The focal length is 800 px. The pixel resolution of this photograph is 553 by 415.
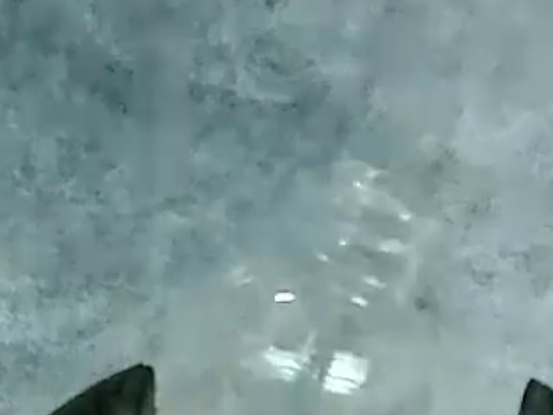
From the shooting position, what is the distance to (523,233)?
0.140 metres

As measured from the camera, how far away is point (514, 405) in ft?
0.493

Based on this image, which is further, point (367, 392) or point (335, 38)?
point (367, 392)

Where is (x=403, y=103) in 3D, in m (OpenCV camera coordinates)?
(0.020, -0.017, 0.132)

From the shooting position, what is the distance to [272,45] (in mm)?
128

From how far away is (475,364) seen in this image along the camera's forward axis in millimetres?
147

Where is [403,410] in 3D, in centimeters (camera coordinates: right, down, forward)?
(2.4, 3.8, 15.0)

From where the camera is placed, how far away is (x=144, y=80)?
0.129 meters

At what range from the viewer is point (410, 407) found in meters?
0.150

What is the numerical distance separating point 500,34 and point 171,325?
0.242 ft

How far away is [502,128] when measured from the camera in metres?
0.134

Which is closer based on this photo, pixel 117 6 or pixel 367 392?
pixel 117 6

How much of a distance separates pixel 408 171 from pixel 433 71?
0.054 ft

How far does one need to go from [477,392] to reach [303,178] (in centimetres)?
5.3

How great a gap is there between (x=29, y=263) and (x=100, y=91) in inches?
1.31

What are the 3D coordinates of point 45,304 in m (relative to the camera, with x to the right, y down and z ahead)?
(-0.041, 0.017, 0.140)

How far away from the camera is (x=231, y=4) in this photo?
12.6 centimetres

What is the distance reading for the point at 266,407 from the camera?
14.9 centimetres

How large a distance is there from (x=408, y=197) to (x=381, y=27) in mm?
29

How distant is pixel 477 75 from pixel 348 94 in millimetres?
21
